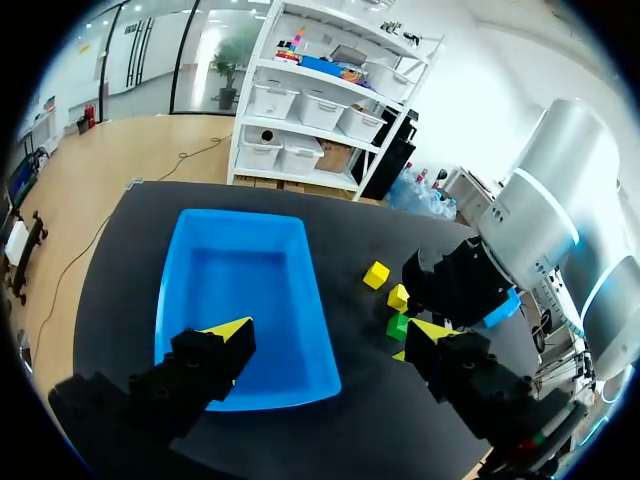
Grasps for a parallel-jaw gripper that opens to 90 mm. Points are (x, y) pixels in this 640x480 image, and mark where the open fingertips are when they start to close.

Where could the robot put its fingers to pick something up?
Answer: [[361, 268], [385, 285]]

